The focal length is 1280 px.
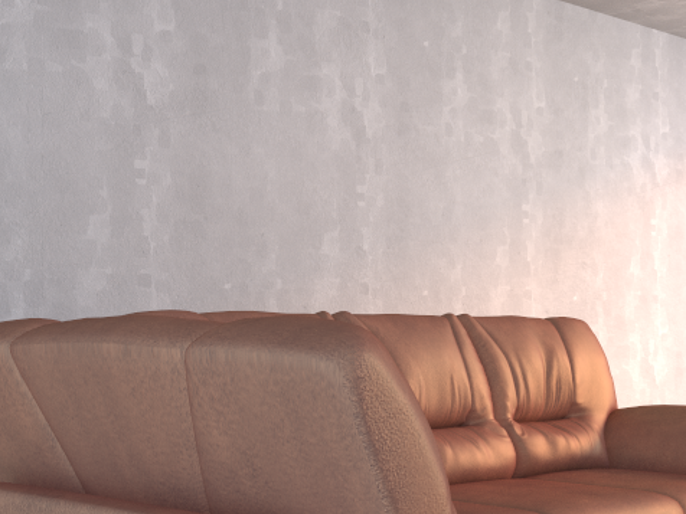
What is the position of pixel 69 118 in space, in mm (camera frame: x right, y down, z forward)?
(-891, -449, 4239)

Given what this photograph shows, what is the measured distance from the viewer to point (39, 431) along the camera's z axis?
1.62m

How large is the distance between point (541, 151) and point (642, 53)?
3.31ft

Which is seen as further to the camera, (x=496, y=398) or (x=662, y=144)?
(x=662, y=144)

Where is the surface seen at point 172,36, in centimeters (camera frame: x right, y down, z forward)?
(-59, -77, 454)

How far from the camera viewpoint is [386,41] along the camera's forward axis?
5277 millimetres

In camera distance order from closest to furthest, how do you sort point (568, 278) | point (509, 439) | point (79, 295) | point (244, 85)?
point (509, 439) < point (79, 295) < point (244, 85) < point (568, 278)

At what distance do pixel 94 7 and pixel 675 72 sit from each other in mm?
3548

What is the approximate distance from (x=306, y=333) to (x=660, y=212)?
5.65m

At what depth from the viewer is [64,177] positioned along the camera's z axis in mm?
4216

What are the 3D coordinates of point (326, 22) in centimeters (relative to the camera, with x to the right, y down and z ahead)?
(-6, -91, 505)

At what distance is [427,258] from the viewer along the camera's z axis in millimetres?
5394

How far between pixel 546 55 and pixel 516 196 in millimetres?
709

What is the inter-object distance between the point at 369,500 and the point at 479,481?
2638mm

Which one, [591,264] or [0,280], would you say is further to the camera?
[591,264]

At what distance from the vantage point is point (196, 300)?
15.0 feet

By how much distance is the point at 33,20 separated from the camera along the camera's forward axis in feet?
13.7

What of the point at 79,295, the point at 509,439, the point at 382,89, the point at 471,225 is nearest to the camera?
the point at 509,439

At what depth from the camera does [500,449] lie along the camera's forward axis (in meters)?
3.90

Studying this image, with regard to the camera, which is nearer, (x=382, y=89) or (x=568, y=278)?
(x=382, y=89)

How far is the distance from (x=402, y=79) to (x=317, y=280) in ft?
3.16

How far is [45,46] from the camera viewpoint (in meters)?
4.19

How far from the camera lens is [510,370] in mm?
4150
